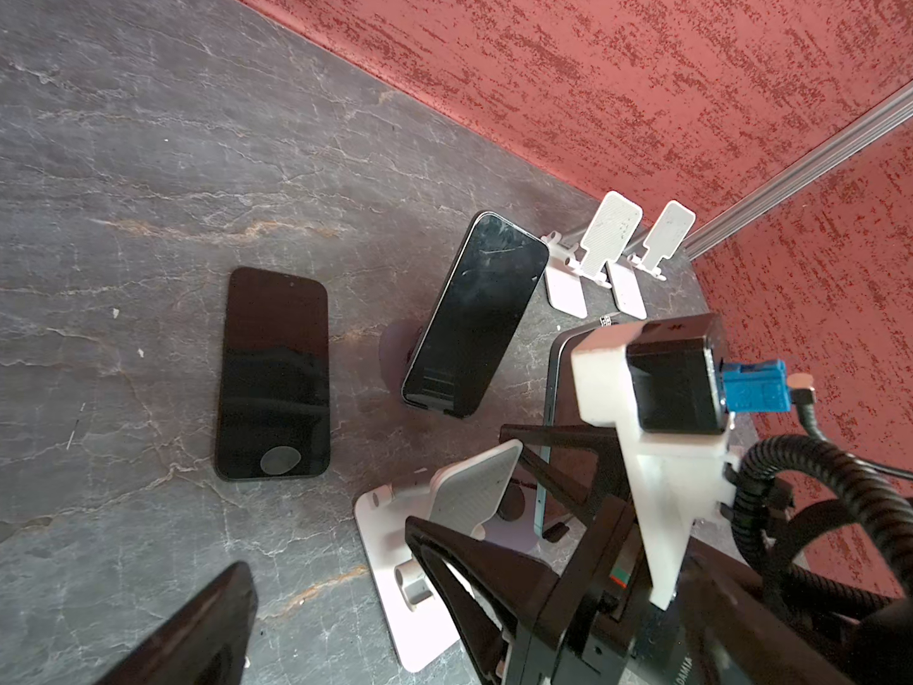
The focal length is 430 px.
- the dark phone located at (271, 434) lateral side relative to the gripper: Left
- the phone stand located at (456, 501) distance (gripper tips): 5.8 inches
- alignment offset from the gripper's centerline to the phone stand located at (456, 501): 0.1 inches to the left; 3.7 inches down
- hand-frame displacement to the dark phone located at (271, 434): 5.1 inches to the left; 3.8 inches down; 6.7 inches forward
